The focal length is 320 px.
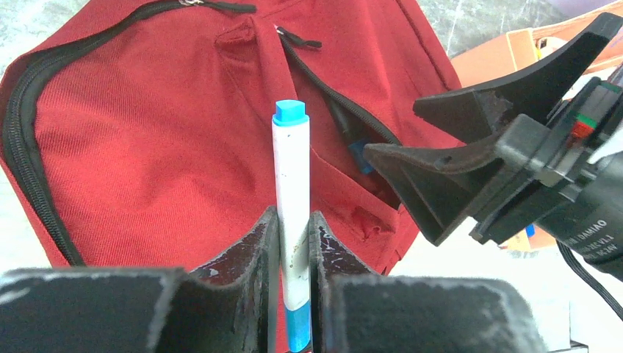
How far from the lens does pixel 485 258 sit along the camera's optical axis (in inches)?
19.64

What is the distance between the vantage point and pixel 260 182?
27.0 centimetres

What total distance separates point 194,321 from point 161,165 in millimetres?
208

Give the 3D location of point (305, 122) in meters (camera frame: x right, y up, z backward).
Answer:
(-0.002, 0.018, -0.104)

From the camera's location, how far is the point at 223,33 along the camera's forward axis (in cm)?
25.8

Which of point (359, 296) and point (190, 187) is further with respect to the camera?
point (190, 187)

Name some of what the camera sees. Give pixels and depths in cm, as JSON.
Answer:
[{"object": "student bag", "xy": [139, 140], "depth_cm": 21.9}, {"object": "white marker", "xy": [292, 169], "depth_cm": 10.9}]

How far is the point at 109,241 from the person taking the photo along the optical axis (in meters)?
0.199

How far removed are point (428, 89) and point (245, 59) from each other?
0.225m

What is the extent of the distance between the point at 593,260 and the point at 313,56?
0.772ft

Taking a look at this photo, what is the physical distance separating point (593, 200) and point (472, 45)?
1.568ft

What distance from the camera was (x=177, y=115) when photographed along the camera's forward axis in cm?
24.0

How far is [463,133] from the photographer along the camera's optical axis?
228 mm

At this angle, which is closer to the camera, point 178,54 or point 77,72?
point 77,72

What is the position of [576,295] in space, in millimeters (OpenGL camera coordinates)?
(534, -235, -630)

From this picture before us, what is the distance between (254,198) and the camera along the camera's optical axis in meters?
0.264

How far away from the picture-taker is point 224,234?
0.241 meters

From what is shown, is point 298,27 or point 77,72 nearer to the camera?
point 77,72
